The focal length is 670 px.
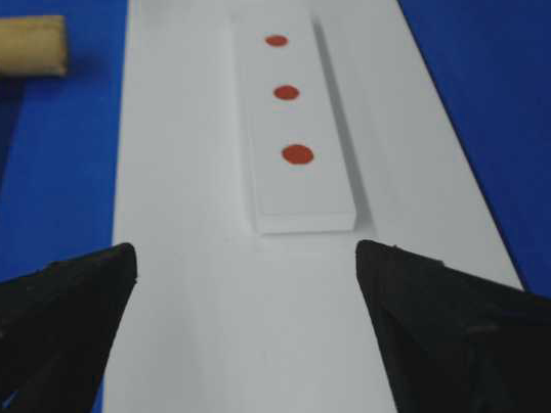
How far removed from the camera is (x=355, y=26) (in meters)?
0.52

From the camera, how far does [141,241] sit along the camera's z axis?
0.37 m

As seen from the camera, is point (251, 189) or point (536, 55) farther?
point (536, 55)

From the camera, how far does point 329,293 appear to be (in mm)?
348

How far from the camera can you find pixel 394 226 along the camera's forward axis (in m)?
0.38

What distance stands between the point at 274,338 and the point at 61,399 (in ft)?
0.70

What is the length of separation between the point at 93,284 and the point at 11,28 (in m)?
0.38

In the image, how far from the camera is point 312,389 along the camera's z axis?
311 millimetres

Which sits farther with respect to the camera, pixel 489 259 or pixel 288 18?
pixel 288 18

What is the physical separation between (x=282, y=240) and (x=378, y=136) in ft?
0.36

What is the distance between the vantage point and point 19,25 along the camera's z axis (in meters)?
0.45

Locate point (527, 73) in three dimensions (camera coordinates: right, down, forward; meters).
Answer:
(0.181, -0.096, 0.485)

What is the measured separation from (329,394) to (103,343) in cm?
19.3

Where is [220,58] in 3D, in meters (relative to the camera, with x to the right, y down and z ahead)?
(-0.040, -0.107, 0.484)

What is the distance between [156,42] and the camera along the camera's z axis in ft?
1.63

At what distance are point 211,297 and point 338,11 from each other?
0.945 feet

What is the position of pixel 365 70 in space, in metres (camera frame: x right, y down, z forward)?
(0.064, -0.098, 0.480)

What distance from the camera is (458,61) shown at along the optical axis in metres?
0.49

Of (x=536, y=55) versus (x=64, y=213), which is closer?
(x=64, y=213)

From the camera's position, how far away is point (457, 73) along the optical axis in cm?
48.3

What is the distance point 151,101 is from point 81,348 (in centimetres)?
34.0
